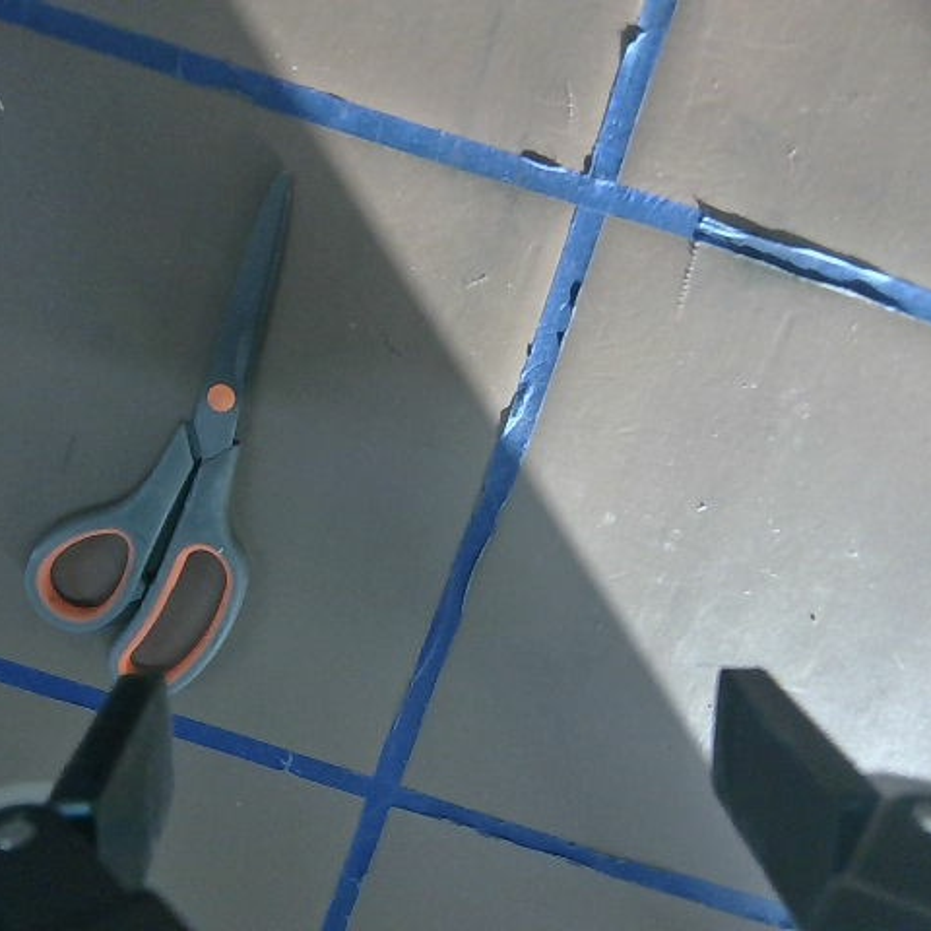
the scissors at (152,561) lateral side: Left.
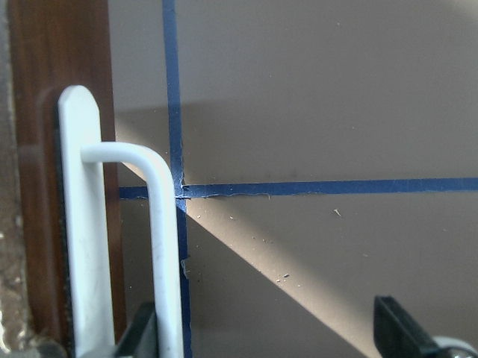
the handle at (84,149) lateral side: Left.
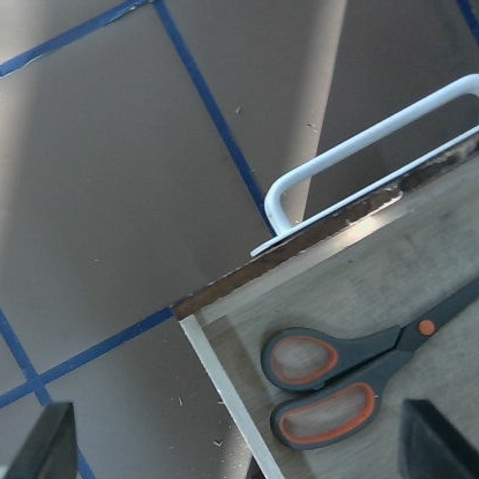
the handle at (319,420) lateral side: Right.
